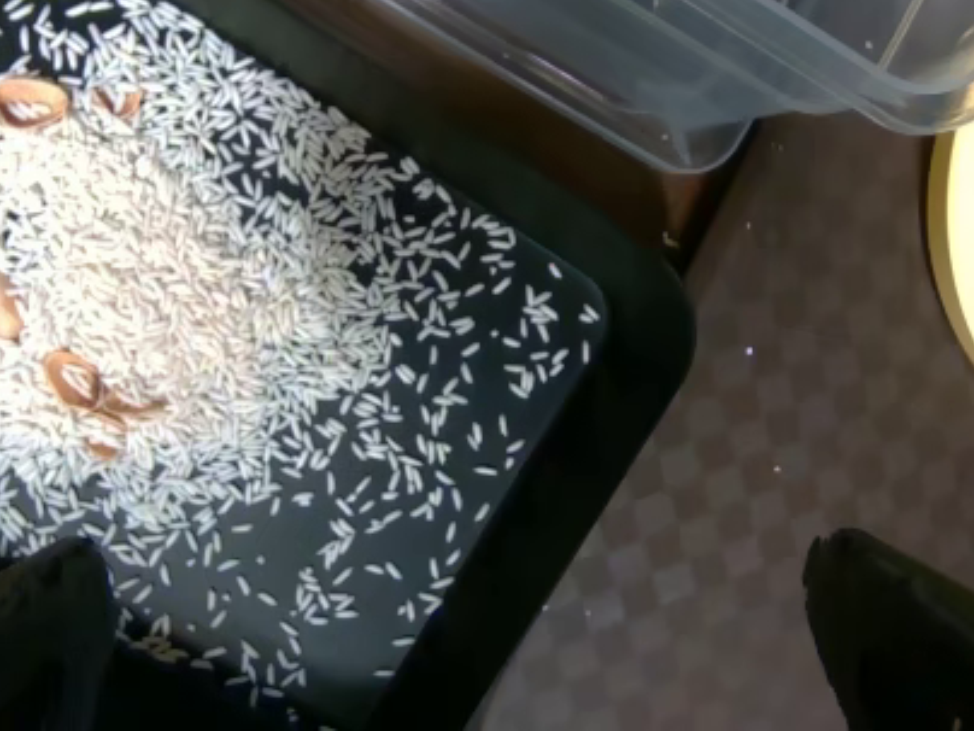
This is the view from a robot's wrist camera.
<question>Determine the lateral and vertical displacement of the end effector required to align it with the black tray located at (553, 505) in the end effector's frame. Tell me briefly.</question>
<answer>Go 3.0 cm right and 8.6 cm down.</answer>
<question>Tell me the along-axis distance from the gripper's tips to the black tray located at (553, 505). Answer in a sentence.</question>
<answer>The approach-axis offset between the TCP and the black tray located at (553, 505) is 11.3 cm.</answer>
